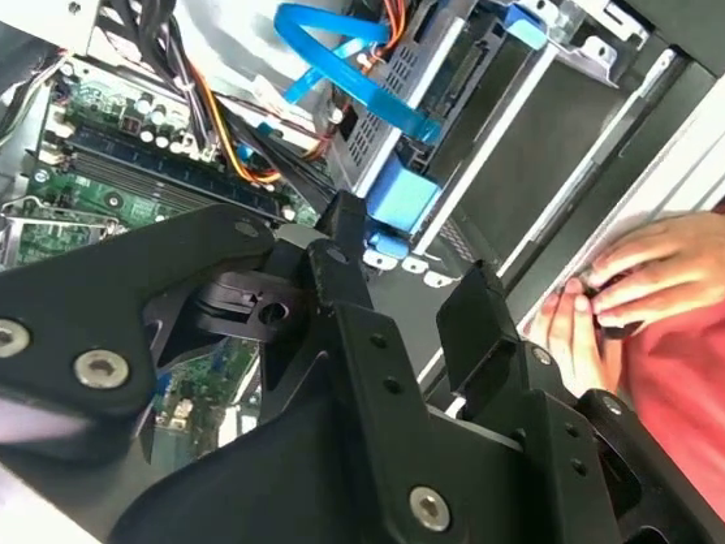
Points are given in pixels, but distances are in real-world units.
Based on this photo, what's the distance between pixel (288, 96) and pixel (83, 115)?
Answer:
~13.2 centimetres
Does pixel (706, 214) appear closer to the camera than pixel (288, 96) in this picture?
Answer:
No.
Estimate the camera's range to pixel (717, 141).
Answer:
Depth: 44.6 centimetres.
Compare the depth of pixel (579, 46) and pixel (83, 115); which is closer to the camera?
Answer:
pixel (579, 46)
